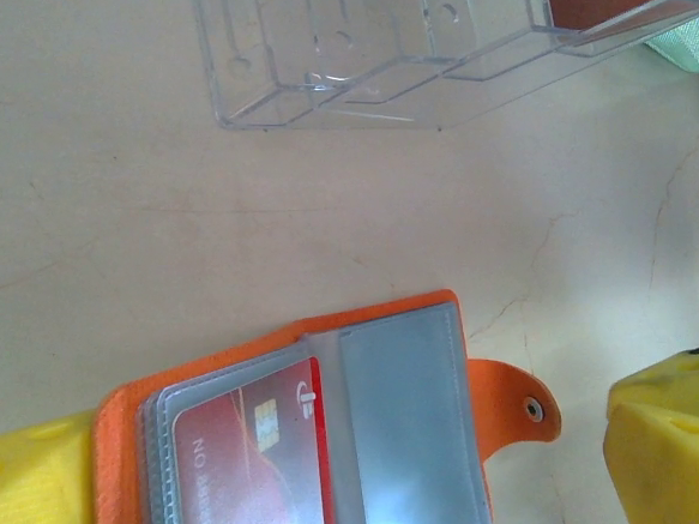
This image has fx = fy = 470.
How far away does the spot at (151, 345) sit from the point where this was shot, in centimeters? Just the number. 12.9
Tell me the distance between the camera and the card holder seen at (384, 423). In centimeters, please. Just the number. 15.2
Work out how far the spot at (642, 250) is from the camera's viewpoint. In centimeters, please. Just the number. 28.3
Which is closest to the camera between the spot at (186, 247) and the spot at (202, 409)? spot at (202, 409)
Please tell me the depth of the spot at (426, 185) as seen from the camera. In centimeters, please. Just the number. 18.9
